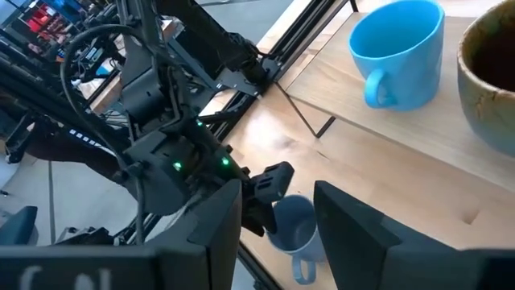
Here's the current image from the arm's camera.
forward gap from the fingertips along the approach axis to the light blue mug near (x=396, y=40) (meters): 0.235
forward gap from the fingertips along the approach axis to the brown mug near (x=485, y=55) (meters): 0.125
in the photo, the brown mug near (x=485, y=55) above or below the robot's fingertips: above
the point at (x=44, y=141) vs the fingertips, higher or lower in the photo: higher
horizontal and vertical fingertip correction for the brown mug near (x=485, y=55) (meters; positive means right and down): [0.173, -0.049]
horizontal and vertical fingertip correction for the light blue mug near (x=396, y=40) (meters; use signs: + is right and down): [0.154, -0.062]
